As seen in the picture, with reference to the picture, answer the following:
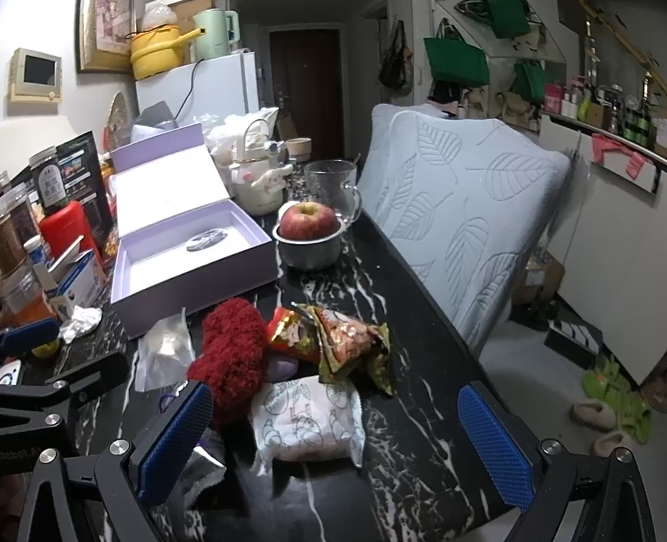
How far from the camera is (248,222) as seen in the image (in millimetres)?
451

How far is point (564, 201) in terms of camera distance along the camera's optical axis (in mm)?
1182

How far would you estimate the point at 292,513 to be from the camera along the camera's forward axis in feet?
0.52

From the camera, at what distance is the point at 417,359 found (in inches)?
10.92

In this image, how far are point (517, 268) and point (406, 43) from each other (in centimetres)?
225.3

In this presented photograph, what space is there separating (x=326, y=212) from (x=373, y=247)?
112 mm

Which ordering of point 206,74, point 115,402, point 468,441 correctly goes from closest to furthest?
point 468,441
point 115,402
point 206,74

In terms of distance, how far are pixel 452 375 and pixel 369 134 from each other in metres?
3.50

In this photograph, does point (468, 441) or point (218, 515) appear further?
point (468, 441)

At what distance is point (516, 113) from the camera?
182.2 cm

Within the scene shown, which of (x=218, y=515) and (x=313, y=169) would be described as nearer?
(x=218, y=515)

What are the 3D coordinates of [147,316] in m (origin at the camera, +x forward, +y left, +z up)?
(0.312, 0.228, -0.052)

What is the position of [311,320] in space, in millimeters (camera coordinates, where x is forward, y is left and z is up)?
(246, 18, -41)

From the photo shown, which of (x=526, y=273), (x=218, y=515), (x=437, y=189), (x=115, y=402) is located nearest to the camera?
(x=218, y=515)

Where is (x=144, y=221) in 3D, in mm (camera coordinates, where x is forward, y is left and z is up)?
(462, 343, 97)

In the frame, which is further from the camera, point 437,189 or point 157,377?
point 437,189

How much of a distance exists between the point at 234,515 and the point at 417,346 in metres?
0.23

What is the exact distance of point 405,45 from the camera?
5.810 ft

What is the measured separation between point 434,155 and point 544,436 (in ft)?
3.48

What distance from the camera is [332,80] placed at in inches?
132.41

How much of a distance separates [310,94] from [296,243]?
3.83m

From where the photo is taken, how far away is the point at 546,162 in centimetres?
30.8

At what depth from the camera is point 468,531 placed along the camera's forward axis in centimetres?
13.4
